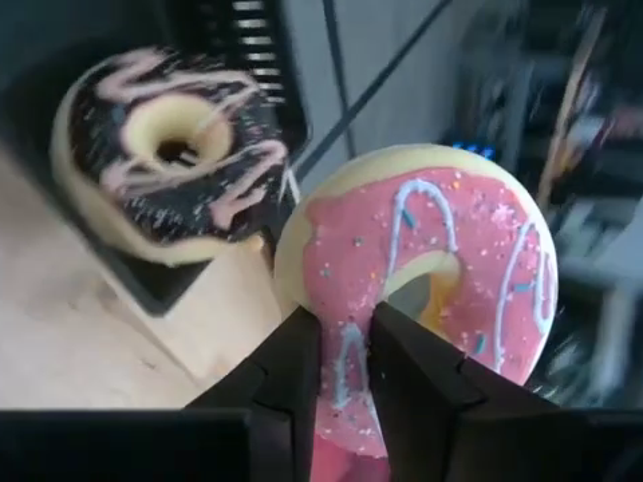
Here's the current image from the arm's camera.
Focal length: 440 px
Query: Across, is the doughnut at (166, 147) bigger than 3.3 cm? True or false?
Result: true
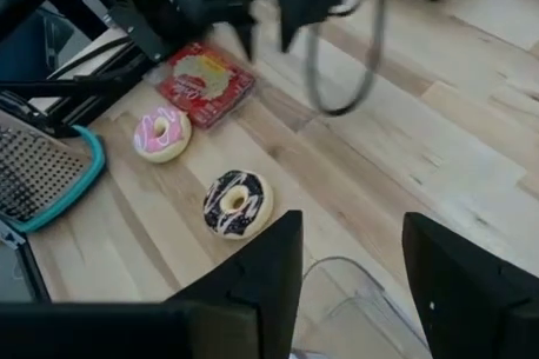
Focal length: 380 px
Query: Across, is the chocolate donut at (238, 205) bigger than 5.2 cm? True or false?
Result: true
